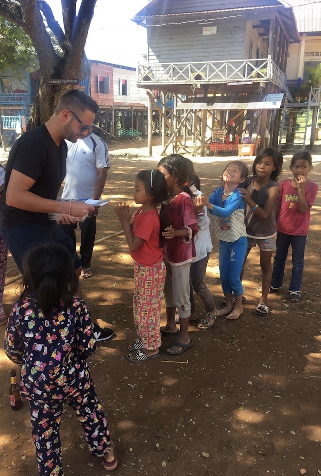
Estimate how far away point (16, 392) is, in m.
2.498
